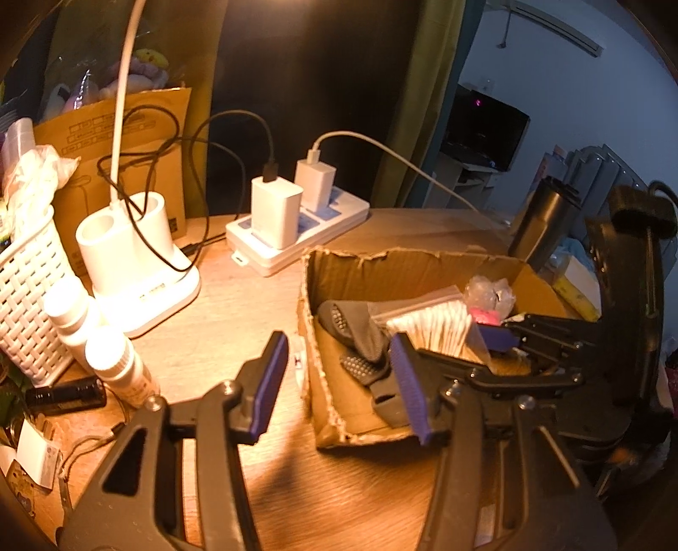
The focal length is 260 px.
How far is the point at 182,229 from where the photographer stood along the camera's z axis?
25.9 centimetres

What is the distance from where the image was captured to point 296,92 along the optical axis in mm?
588

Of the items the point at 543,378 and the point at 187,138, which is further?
the point at 187,138

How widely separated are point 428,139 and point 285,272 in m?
0.844

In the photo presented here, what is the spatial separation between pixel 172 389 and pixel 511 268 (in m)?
0.345

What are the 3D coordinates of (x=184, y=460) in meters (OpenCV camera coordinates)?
(-0.096, 0.118, 0.111)

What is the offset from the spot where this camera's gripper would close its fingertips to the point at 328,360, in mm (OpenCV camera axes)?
(-6, 30, 58)

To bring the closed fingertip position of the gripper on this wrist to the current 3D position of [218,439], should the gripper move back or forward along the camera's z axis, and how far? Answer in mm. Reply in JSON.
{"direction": "back", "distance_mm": 77}

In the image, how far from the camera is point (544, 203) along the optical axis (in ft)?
0.972

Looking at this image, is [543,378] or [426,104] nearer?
[543,378]

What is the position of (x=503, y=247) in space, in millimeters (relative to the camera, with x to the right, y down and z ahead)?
(312, -51, 414)

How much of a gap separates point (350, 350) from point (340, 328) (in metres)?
0.025

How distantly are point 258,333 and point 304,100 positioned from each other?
0.688 metres

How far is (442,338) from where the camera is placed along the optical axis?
0.163 m

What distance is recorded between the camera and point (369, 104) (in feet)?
2.436

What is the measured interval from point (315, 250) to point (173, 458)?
15.0 cm

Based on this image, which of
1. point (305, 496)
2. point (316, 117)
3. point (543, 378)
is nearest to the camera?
point (543, 378)

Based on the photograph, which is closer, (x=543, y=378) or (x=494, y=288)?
(x=543, y=378)

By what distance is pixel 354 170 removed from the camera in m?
0.918

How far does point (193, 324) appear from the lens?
0.621ft

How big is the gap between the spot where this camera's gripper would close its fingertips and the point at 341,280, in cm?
7.7

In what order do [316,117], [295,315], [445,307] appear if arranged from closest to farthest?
[445,307] → [295,315] → [316,117]

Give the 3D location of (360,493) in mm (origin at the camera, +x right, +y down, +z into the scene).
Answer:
(15, 141, 122)

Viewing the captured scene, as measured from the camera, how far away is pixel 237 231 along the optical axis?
0.250 metres

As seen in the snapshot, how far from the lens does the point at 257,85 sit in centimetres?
50.6

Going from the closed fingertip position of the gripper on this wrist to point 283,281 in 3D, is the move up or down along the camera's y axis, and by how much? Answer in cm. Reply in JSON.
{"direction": "up", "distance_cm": 2.8}

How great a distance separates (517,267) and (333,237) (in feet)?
0.747
